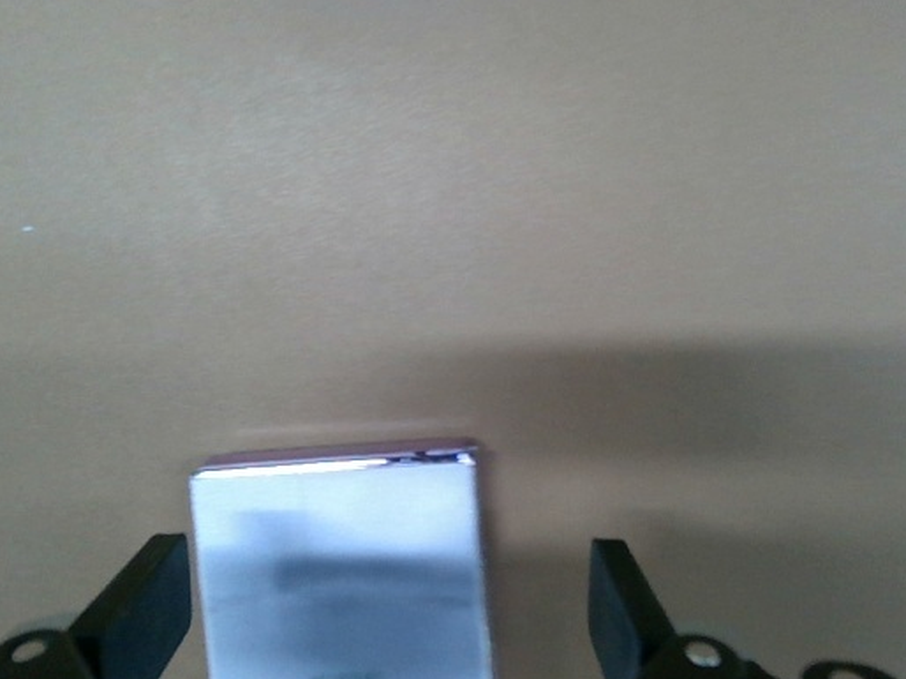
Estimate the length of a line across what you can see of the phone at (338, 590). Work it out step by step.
Actual span ≈ 8.0 cm
Endpoints: (202, 599), (484, 582)
Span in pixels = √((484 - 202)² + (599 - 582)²) = 283 px
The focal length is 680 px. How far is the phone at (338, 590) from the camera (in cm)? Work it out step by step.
Distance from the camera = focal length · actual span / span in pixels = 680 · 8.0 / 283 = 19.2 cm
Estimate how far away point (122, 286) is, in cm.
20.1
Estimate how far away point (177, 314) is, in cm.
20.0
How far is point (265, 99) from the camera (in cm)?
19.5
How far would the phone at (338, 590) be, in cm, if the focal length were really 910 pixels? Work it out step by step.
Distance from the camera = focal length · actual span / span in pixels = 910 · 8.0 / 283 = 25.7 cm
